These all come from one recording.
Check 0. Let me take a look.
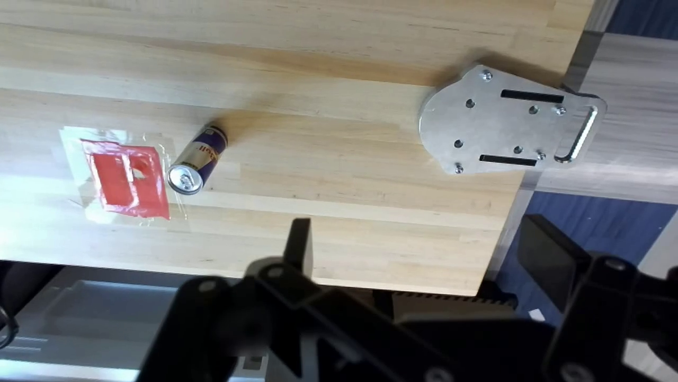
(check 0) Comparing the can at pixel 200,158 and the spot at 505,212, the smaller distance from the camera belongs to the can at pixel 200,158.
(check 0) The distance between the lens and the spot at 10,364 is 127 cm.
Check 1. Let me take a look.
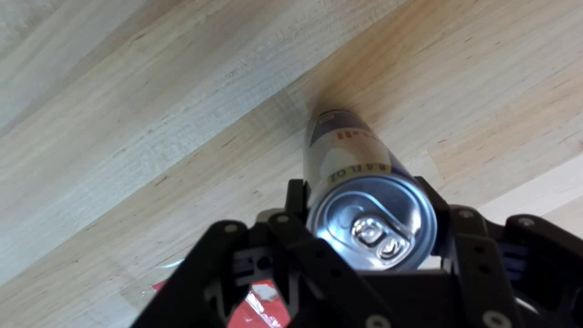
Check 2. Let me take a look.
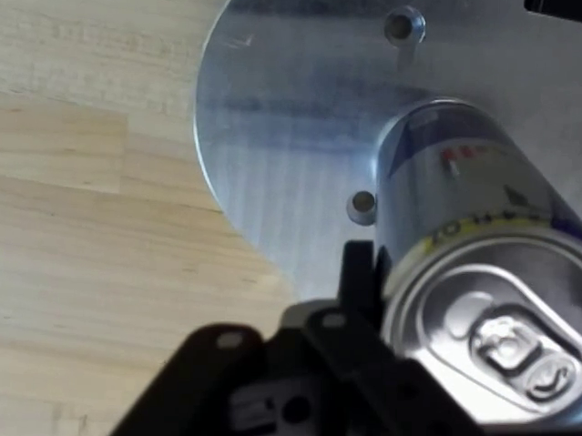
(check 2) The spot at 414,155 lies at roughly 20 cm from the camera.
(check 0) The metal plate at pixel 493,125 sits 62 cm from the camera.
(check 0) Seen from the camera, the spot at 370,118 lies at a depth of 63 cm.
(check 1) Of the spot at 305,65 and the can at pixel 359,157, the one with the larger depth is the spot at 305,65.
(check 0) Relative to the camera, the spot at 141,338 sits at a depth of 139 cm.
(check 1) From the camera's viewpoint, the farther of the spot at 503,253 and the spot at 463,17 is the spot at 463,17.
